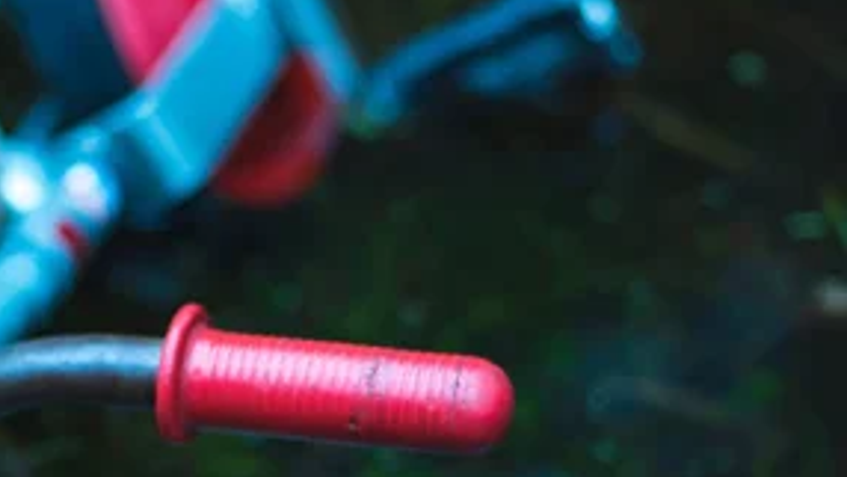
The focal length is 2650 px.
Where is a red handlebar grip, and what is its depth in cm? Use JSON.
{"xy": [327, 389], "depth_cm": 69.1}
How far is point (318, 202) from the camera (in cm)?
99.0
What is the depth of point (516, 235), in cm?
96.4
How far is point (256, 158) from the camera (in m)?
0.99
